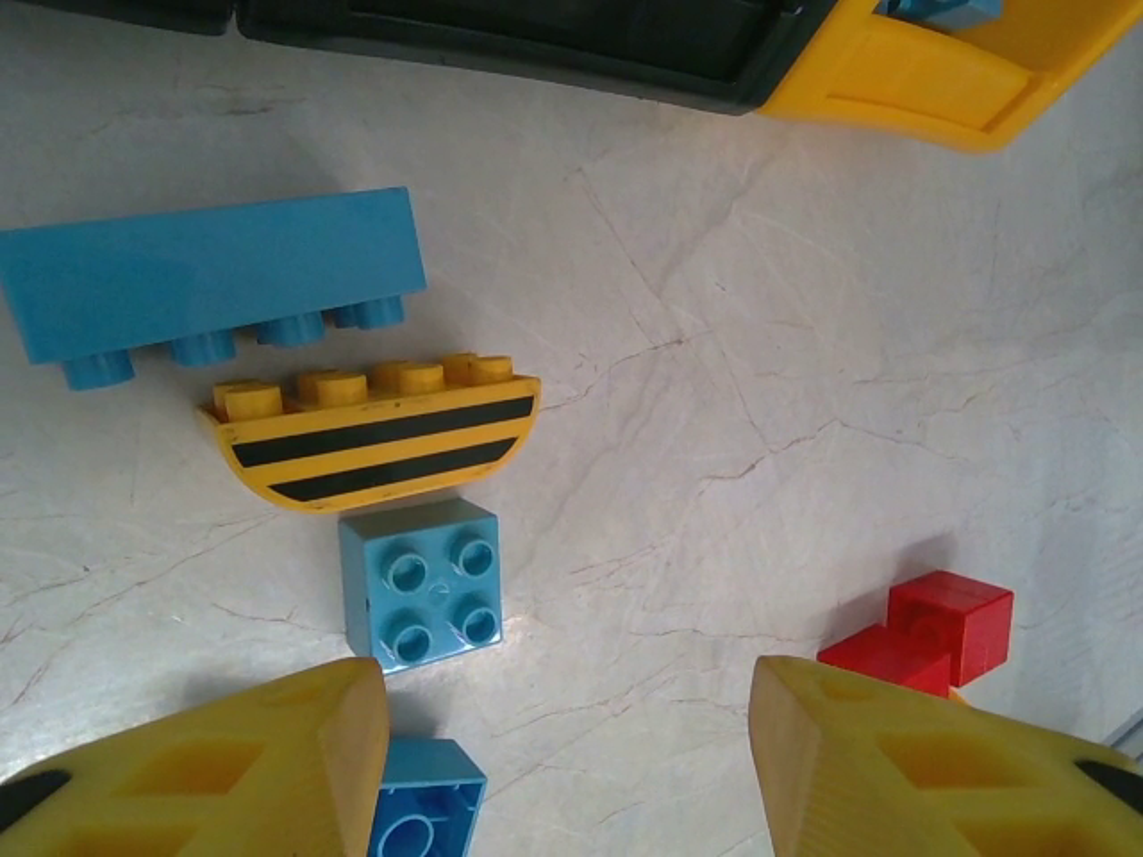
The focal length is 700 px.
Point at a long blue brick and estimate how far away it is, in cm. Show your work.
Location: (97, 290)
Opposite edges: (205, 209), (221, 360)
Span in the image = sqrt((221 - 205)**2 + (360 - 209)**2) = 152 px
Real span ~ 2.4 cm
Distance from the camera = focal length * real span / span in the image = 700 * 2.4 / 152 = 11.1 cm
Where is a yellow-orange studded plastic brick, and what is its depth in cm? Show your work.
Location: (402, 429)
Opposite edges: (224, 454), (534, 415)
Span in the image = sqrt((534 - 224)**2 + (454 - 415)**2) = 312 px
Real span ~ 6.0 cm
Distance from the camera = focal length * real span / span in the image = 700 * 6.0 / 312 = 13.5 cm
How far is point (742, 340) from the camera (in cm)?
22.4
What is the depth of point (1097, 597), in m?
0.419
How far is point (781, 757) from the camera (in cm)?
8.2
